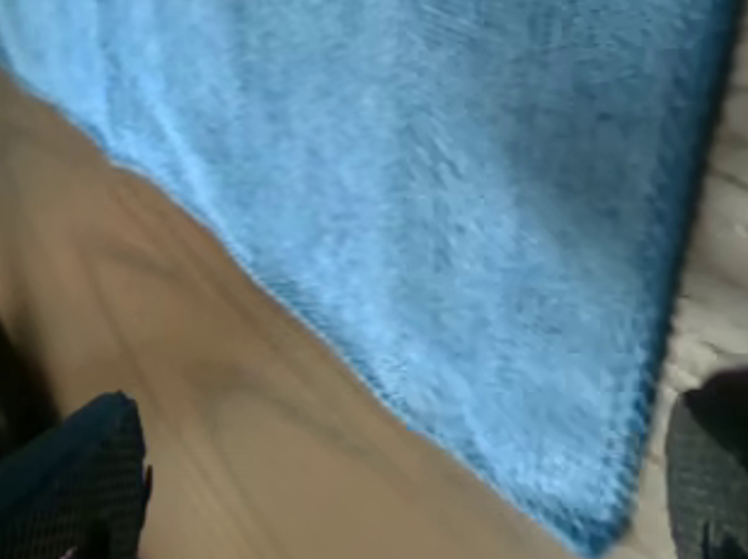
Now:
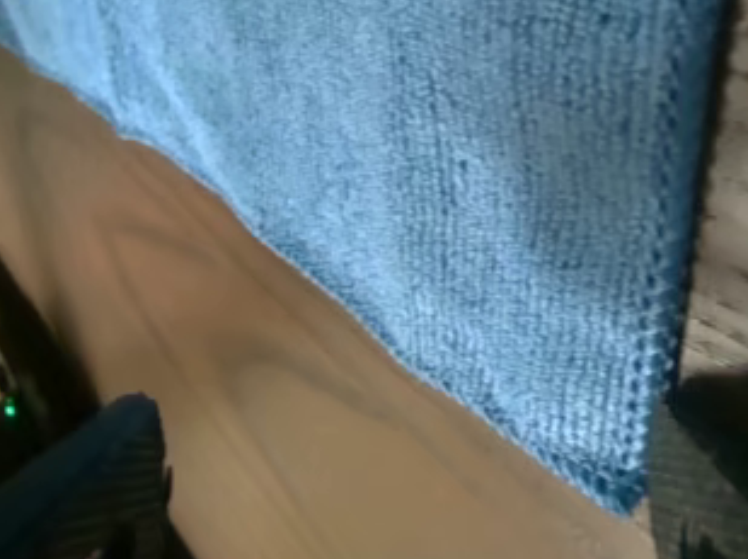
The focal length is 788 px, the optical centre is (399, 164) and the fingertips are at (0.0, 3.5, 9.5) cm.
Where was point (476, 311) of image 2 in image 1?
[463, 363]
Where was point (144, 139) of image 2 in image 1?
[136, 167]
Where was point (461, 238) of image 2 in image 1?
[453, 295]
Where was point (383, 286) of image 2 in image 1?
[373, 331]
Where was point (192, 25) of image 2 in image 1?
[197, 67]
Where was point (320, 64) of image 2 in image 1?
[325, 120]
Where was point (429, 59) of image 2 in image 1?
[435, 131]
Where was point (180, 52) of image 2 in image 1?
[182, 91]
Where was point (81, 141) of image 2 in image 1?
[65, 160]
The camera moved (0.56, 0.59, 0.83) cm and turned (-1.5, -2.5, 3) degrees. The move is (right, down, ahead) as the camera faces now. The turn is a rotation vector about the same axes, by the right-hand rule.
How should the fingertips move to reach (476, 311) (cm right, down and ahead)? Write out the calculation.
Match in image 1: (463, 363)
Lens distortion: small
With the camera's turn undone = (463, 363) rotated by (1.5, 2.5, -3) degrees = (507, 338)
Parallax in x = 507 − 476 = 31 px
Pixels from centre = 507 − 399 = 108 px
Depth = (focal length × move right − pixels from centre × move ahead) / parallax = (788 × 0.56 − 108 × 0.83) / 31 = (441.28 − 89.64) / 31 = 351.64 / 31 = 11.3 cm
Right of the camera = (x − centre x) × depth / focal length = (476 − 399) × 11.3 / 788 = 1.1 cm
Down from the camera = (y − centre y) × depth / focal length = (311 − 164) × 11.3 / 788 = 2.1 cm
Offset = (right, down, depth) − fingertips = (1.1, 2.1, 11.3) − (0.0, 3.5, 9.5) = (1.1, -1.4, 1.8) cm
Would the fingertips close on that exact spot? no
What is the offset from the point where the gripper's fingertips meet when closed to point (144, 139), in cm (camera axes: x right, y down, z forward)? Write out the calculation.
Match in image 1: (136, 167)
Lens distortion: small
With the camera's turn undone = (136, 167) rotated by (1.5, 2.5, -3) degrees = (174, 159)
Parallax in x = 174 − 144 = 30 px
Pixels from centre = 174 − 399 = -225 px
Depth = (focal length × move right − pixels from centre × move ahead) / parallax = (788 × 0.56 − (-225) × 0.83) / 30 = (441.28 − (-186.75)) / 30 = 628.03 / 30 = 20.9 cm
Right of the camera = (x − centre x) × depth / focal length = (144 − 399) × 20.9 / 788 = -6.8 cm
Down from the camera = (y − centre y) × depth / focal length = (139 − 164) × 20.9 / 788 = -0.7 cm
Offset = (right, down, depth) − fingertips = (-6.8, -0.7, 20.9) − (0.0, 3.5, 9.5) = (-6.8, -4.2, 11.4) cm
Would the fingertips close on that exact spot? no
